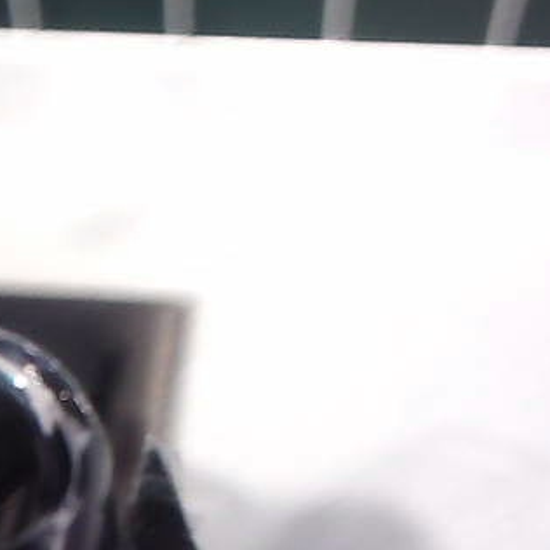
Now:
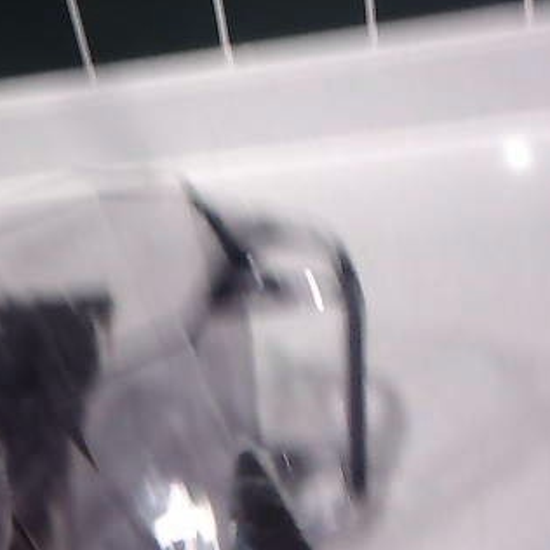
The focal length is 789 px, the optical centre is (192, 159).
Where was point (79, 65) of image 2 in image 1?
[165, 32]
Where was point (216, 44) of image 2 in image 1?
[317, 35]
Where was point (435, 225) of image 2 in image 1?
[534, 287]
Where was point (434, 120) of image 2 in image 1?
[531, 156]
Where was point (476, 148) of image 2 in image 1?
out of view
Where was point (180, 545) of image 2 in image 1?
out of view
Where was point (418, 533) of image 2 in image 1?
out of view
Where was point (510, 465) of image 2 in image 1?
out of view
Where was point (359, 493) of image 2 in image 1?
out of view
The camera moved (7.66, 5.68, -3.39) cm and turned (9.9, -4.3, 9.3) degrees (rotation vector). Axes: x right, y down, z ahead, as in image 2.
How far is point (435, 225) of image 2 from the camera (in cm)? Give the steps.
In image 1: (534, 287)
Lens distortion: small
With the camera's turn undone = (534, 287) rotated by (-9.9, 4.3, -9.3) degrees = (651, 372)
Parallax in x = 651 − 435 = 216 px
Pixels from centre = 651 − 192 = 459 px
Depth = (focal length × move right − pixels from centre × move ahead) ÷ parallax = (789 × 7.66 − 459 × (-3.39)) ÷ 216 = (6043.74 − (-1556.01)) ÷ 216 = 7599.75 ÷ 216 = 35.2 cm
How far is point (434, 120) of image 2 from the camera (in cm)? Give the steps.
In image 1: (531, 156)
Lens distortion: small
With the camera's turn undone = (531, 156) rotated by (-9.9, 4.3, -9.3) degrees = (613, 233)
Parallax in x = 613 − 434 = 179 px
Pixels from centre = 613 − 192 = 421 px
Depth = (focal length × move right − pixels from centre × move ahead) ÷ parallax = (789 × 7.66 − 421 × (-3.39)) ÷ 179 = (6043.74 − (-1427.19)) ÷ 179 = 7470.93 ÷ 179 = 41.7 cm
